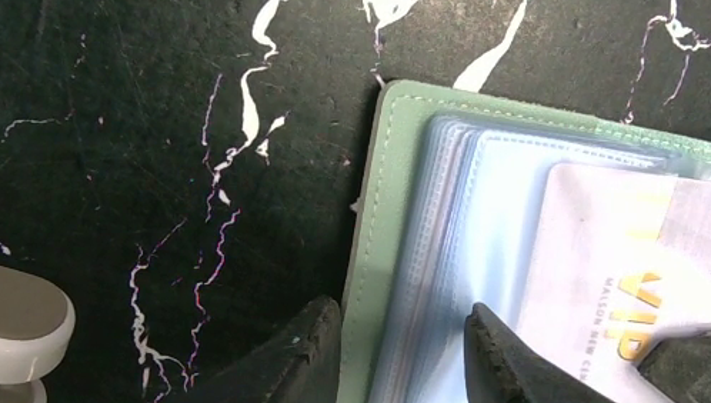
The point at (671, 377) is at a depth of 14.8 centimetres.
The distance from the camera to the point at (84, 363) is 14.5 centimetres.
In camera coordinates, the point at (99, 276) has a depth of 13.9 centimetres.
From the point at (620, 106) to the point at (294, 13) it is 8.5 centimetres.
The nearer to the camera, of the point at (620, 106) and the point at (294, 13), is the point at (294, 13).
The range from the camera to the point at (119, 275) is 14.0 centimetres.
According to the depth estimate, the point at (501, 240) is 14.5 centimetres from the camera.
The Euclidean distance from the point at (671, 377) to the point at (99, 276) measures 14.0 centimetres.
